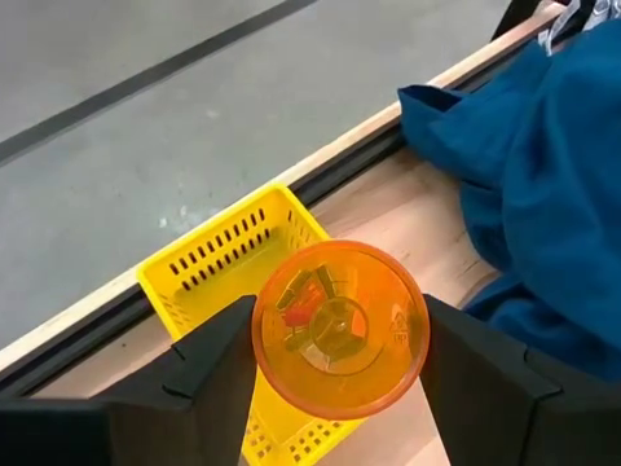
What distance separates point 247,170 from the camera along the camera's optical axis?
131.7 centimetres

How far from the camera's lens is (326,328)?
8.8cm

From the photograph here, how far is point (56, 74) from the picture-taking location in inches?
57.66

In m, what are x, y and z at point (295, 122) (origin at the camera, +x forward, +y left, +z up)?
(1.398, 0.050, 0.367)

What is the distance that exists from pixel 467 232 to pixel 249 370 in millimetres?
291

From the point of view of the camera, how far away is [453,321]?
8.8 centimetres

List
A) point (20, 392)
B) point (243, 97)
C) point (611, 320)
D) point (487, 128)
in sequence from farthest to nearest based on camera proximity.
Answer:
1. point (243, 97)
2. point (487, 128)
3. point (20, 392)
4. point (611, 320)

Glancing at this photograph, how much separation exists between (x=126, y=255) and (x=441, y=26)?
4.559ft

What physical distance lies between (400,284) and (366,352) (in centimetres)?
1.6

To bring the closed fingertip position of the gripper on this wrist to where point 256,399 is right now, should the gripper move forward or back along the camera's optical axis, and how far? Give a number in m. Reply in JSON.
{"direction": "forward", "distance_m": 0.170}

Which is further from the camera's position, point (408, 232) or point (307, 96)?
point (307, 96)

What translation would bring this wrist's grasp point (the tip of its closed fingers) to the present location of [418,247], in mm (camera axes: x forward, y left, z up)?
(225, -78, 9)

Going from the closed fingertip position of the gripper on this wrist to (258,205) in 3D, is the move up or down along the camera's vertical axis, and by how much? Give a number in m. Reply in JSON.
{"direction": "up", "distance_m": 0.039}

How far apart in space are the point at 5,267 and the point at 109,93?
0.664 metres

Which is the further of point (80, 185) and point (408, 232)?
point (80, 185)

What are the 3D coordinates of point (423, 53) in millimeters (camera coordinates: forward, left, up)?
(1535, -410, 651)

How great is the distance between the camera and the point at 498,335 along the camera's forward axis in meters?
0.080

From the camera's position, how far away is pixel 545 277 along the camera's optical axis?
26.7 cm

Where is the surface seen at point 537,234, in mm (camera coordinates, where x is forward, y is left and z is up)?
(270, -145, -1)

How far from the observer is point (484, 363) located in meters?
0.070

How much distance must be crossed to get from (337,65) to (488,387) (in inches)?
61.68

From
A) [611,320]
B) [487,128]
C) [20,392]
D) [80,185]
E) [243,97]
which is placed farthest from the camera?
[243,97]

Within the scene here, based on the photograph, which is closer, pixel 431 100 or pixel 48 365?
pixel 48 365

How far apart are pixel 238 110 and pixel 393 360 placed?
1422 millimetres

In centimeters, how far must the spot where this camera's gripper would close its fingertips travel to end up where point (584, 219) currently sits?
22.2

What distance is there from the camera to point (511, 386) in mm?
64

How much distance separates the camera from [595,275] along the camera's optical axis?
0.254 meters
